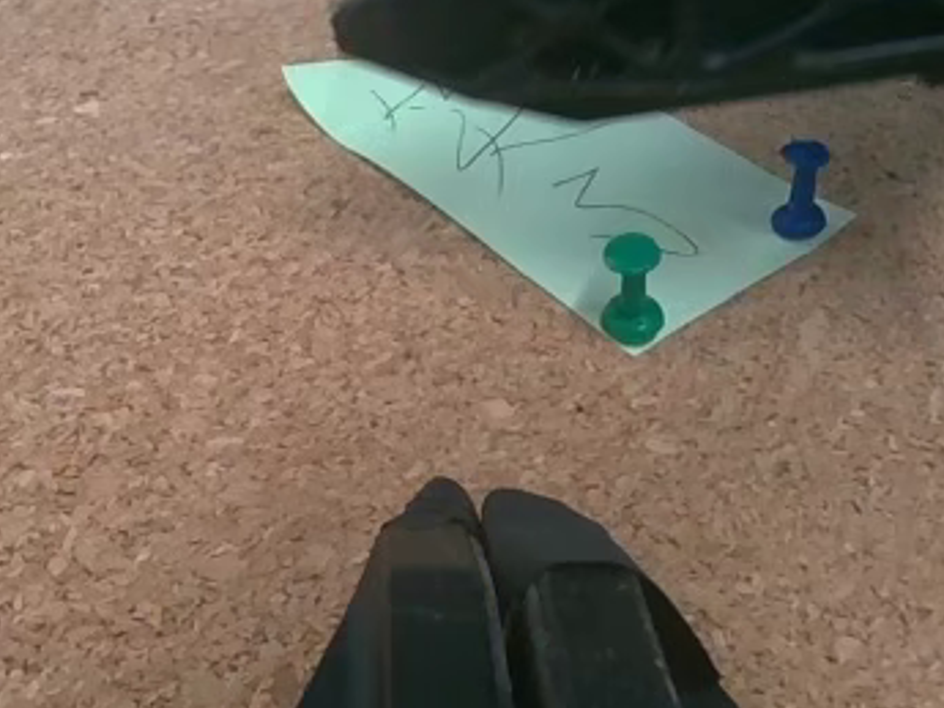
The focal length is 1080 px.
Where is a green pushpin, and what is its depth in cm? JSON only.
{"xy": [630, 318], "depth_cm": 13.6}
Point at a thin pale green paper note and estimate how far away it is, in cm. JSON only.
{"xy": [540, 184], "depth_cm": 16.1}
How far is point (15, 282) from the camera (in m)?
0.136
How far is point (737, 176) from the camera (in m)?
0.167
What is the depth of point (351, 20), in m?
0.124
